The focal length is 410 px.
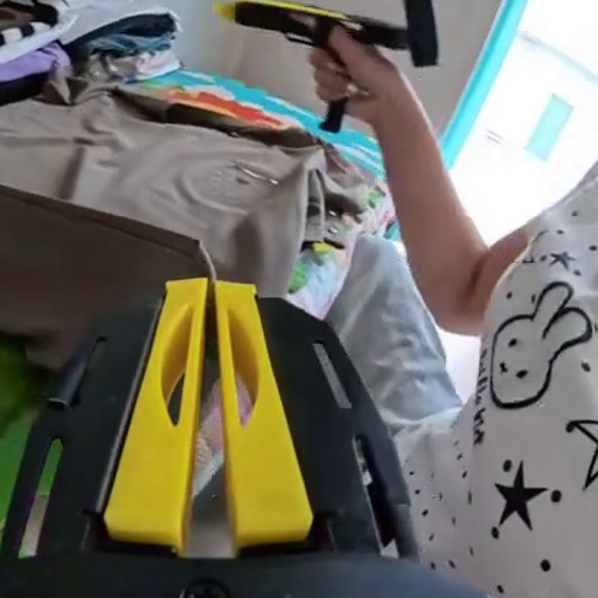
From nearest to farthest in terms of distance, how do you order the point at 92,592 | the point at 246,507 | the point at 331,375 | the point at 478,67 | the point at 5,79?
the point at 92,592
the point at 246,507
the point at 331,375
the point at 5,79
the point at 478,67

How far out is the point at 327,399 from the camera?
0.086m

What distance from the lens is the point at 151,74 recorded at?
985 millimetres

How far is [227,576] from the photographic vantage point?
5.0 cm

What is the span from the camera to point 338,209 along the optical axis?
691 mm

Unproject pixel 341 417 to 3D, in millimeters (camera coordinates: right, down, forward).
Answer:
(9, 24, 83)

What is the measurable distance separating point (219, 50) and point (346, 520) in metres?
2.164

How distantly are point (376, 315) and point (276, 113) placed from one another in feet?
2.016

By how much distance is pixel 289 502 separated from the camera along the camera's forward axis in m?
0.067

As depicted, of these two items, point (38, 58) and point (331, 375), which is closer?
point (331, 375)

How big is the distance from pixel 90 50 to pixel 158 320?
3.262 ft

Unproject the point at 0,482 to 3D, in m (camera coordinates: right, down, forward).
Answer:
(-0.210, 0.140, 0.228)

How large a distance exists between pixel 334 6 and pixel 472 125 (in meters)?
0.890

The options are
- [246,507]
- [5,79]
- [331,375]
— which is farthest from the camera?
[5,79]

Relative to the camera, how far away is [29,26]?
63.9 cm

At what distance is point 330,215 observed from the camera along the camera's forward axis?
2.185ft

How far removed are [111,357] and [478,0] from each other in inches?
85.05

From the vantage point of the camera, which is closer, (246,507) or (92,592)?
(92,592)

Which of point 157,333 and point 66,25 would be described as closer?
point 157,333

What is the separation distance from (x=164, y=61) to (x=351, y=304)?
87.8cm

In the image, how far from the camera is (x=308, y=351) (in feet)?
0.318

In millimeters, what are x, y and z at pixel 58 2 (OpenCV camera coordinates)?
(-525, -693, 678)

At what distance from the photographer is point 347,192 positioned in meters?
0.723
